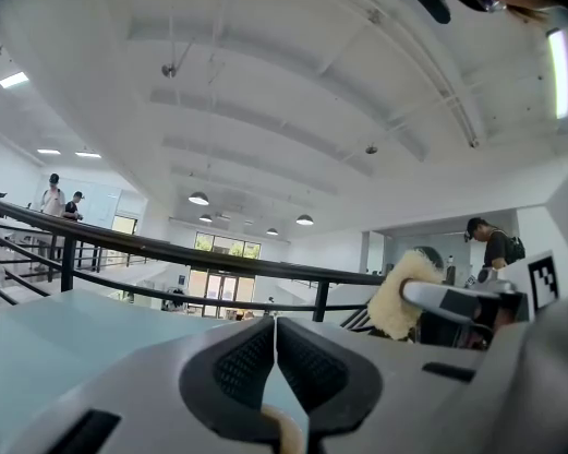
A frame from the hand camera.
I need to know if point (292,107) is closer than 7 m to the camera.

yep

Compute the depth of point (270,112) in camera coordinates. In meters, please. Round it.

3.1 m

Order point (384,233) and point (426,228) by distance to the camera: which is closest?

point (426,228)

